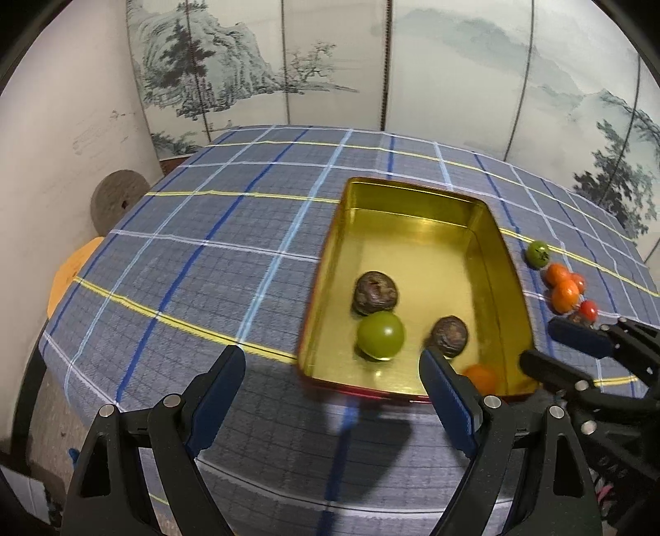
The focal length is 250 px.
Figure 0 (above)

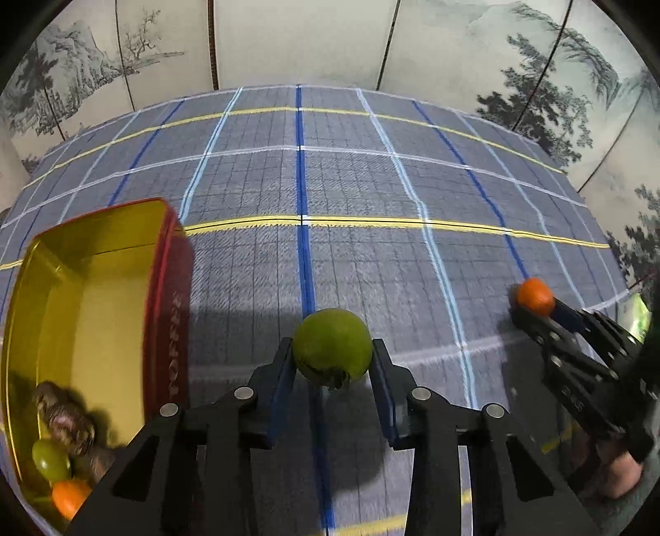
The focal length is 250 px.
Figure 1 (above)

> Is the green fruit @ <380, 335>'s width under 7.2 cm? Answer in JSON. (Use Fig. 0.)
{"estimate": true}
